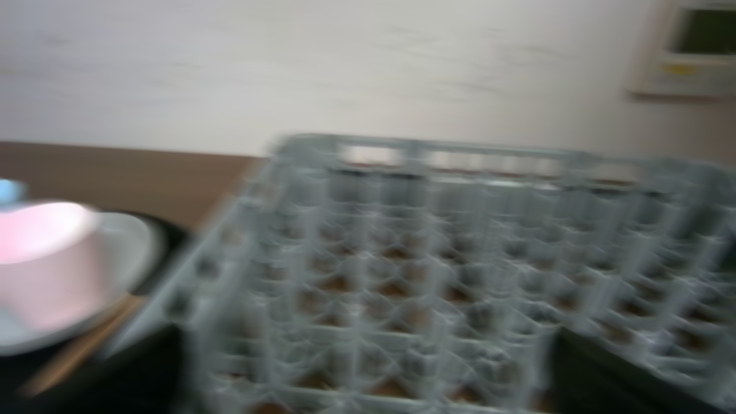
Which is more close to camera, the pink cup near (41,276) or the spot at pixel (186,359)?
the spot at pixel (186,359)
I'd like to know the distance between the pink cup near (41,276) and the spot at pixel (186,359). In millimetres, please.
254 mm
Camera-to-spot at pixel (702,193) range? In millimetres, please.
408 mm
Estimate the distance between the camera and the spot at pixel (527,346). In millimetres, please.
219 mm
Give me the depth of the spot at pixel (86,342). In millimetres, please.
278 mm
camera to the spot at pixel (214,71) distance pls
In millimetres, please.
578 mm
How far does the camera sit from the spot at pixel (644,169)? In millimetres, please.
414 mm
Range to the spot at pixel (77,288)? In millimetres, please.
289 mm
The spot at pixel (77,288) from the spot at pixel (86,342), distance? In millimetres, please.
43 mm
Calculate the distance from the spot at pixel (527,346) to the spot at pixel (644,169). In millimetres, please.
317 mm
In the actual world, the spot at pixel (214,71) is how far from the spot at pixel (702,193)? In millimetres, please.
659 mm
